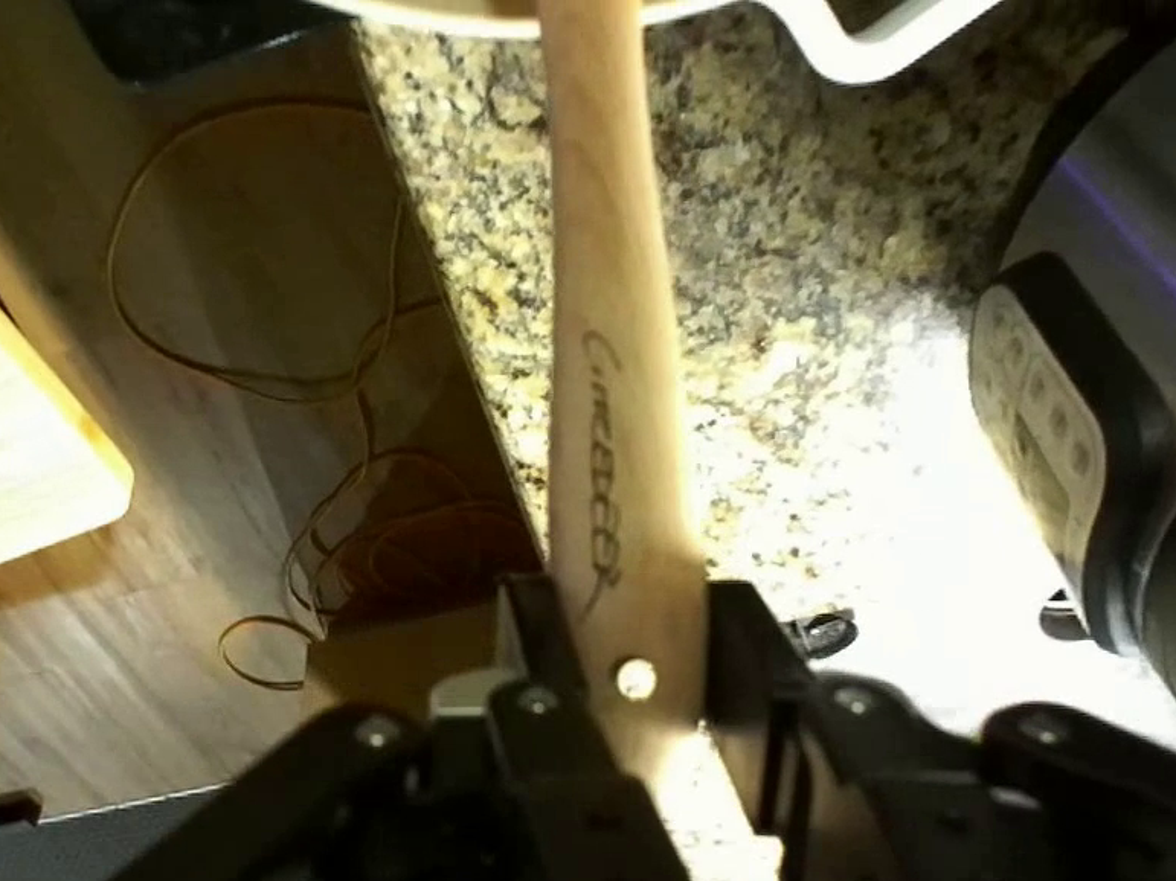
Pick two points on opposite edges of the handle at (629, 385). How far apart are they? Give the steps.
Real size ~ 1.8 cm
Endpoints: (552, 393), (676, 381)
Size in the image = sqrt((676 - 552)**2 + (393 - 381)**2) = 125 px
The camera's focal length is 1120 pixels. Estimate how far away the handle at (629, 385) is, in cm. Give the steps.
Distance = focal length * real size / size in the image = 1120 * 1.8 / 125 = 16.1 cm
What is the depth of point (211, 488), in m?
1.720
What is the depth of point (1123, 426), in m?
0.329
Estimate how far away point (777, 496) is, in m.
0.557
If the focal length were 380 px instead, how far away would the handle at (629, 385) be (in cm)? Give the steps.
Distance = focal length * real size / size in the image = 380 * 1.8 / 125 = 5.5 cm
